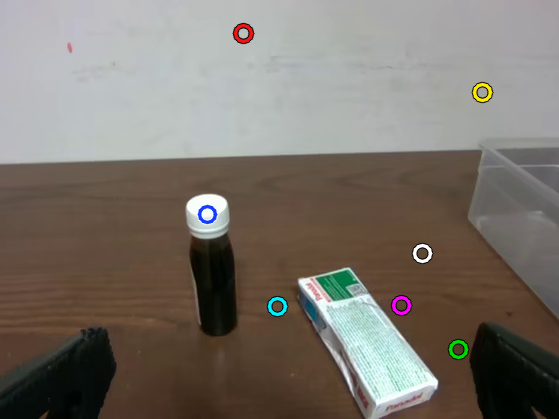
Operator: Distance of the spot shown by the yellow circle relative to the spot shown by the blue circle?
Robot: 21.3 inches
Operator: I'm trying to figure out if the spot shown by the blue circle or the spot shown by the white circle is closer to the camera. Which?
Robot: The spot shown by the blue circle
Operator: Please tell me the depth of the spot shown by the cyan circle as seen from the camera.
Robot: 13.2 inches
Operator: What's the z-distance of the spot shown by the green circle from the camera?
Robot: 11.7 inches
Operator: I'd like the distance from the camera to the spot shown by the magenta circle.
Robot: 13.3 inches
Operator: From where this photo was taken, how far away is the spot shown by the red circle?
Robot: 20.5 inches
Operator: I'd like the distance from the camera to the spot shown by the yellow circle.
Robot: 23.6 inches
